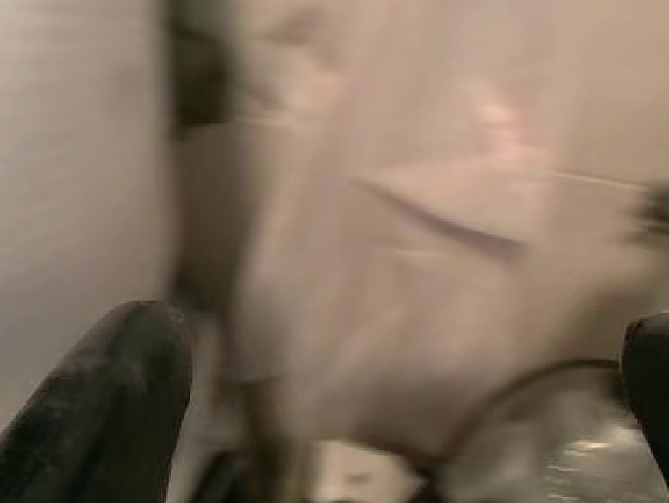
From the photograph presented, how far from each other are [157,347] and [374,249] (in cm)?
35.8

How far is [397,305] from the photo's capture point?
45.6cm

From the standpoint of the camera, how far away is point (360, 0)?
368mm

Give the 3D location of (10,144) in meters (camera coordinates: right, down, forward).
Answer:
(-0.118, -0.039, 0.242)

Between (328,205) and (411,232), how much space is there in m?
0.06

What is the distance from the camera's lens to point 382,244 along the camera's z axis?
0.44 meters

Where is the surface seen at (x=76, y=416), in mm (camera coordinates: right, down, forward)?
(-27, 17, 67)

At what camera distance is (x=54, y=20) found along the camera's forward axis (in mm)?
261

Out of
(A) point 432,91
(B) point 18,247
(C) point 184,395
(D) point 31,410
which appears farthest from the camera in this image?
(A) point 432,91

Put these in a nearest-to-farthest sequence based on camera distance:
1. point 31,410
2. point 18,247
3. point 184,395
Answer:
point 31,410
point 184,395
point 18,247

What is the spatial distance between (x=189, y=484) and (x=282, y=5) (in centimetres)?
38.4

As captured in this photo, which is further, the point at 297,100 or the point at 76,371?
the point at 297,100

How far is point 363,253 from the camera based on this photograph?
0.45m

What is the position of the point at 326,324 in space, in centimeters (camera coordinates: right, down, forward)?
(-0.6, 5.7, 50.8)

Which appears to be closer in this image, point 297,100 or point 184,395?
point 184,395

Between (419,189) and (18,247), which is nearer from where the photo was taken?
(18,247)

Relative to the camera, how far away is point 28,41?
24.7 cm

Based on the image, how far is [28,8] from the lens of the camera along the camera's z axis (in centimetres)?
24.6

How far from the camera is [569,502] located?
0.37m

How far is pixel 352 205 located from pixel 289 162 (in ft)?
0.17

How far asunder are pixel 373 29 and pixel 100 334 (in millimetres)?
324

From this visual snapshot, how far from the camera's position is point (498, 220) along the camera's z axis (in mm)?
397

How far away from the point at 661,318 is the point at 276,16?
347mm
